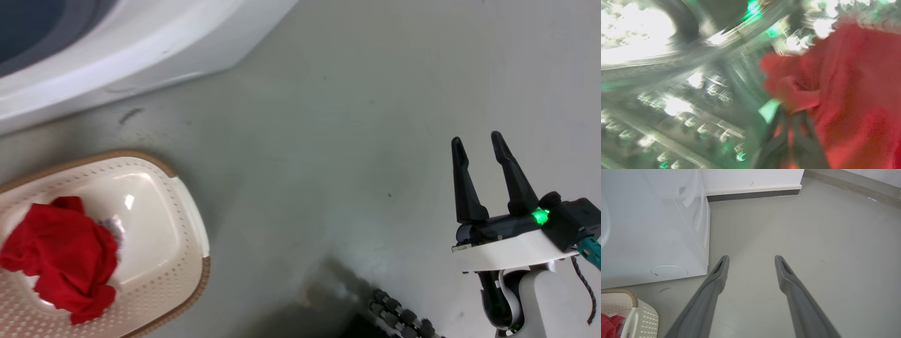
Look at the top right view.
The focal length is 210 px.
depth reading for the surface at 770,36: 0.294m
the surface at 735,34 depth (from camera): 0.312m
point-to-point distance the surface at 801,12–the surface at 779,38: 0.044m
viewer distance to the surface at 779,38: 0.289m
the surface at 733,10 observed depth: 0.294m
